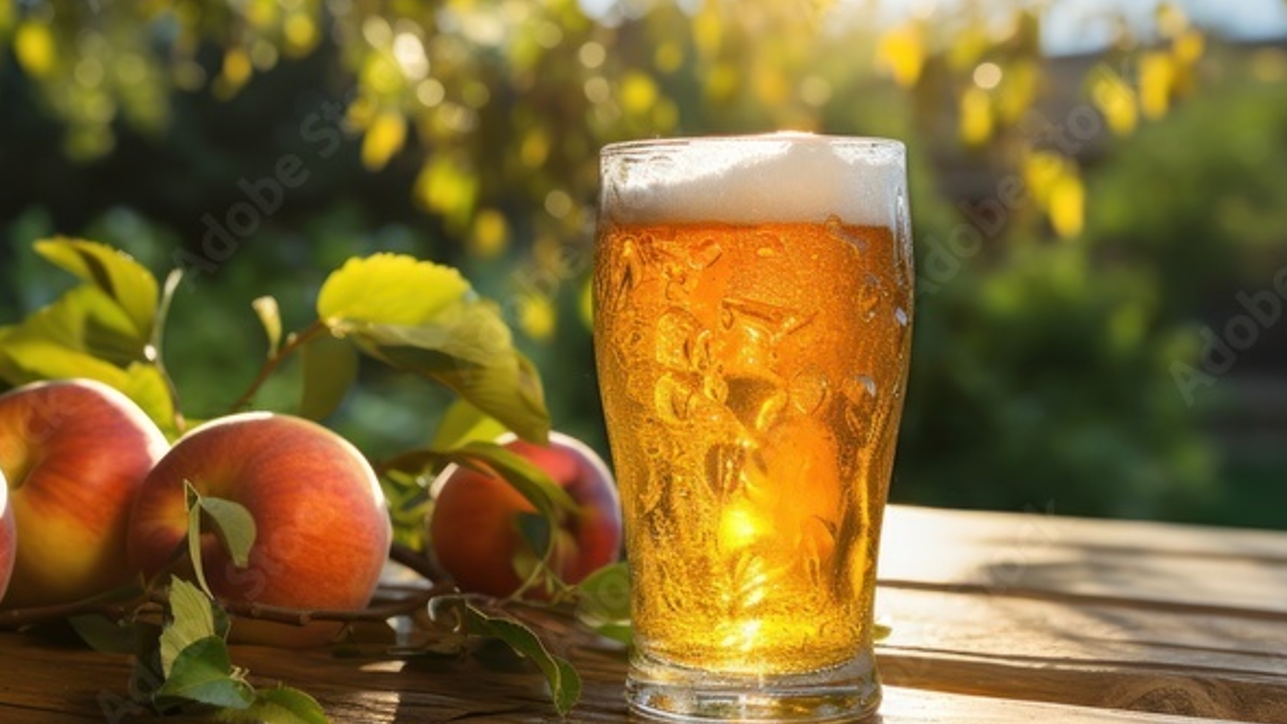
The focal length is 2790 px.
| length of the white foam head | 77 mm |
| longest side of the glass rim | 80 mm |
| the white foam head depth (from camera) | 713 mm |
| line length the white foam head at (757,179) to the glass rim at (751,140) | 11 mm |
